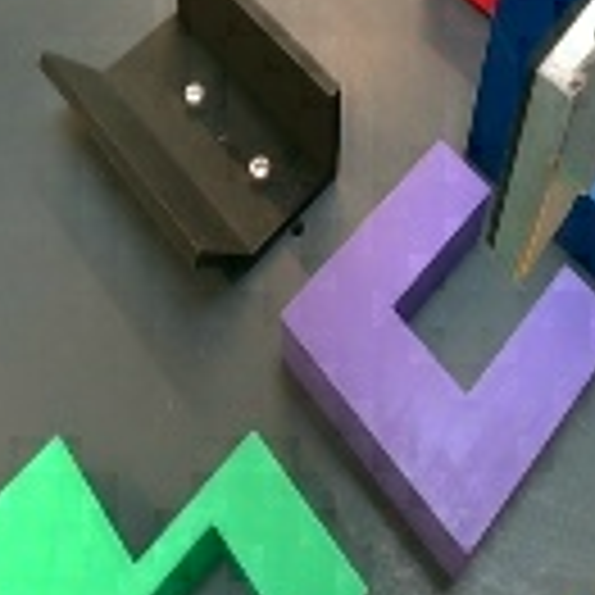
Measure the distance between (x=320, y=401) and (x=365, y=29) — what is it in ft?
0.56

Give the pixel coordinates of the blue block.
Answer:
[515,38]

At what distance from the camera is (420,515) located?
27.3 cm

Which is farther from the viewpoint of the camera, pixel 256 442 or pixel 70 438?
pixel 70 438

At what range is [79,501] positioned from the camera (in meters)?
0.26

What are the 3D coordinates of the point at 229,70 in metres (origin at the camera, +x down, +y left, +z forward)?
(-0.090, 0.036, 0.370)

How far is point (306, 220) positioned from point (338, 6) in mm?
112

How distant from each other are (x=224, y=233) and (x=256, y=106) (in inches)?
2.50

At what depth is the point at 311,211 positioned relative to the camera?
34.5 centimetres

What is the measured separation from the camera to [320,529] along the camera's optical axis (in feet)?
0.84

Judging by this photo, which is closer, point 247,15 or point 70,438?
point 70,438

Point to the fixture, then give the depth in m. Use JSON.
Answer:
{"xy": [202, 133], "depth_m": 0.355}

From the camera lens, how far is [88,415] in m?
0.31

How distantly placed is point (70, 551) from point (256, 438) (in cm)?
7.1

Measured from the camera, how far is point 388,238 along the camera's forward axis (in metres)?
0.30

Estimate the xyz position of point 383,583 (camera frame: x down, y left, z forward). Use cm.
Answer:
(8.2, -3.3, 27.9)

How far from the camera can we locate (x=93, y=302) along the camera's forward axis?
330 mm

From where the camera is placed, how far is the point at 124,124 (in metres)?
0.34

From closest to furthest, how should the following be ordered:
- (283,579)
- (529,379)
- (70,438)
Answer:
(283,579)
(529,379)
(70,438)
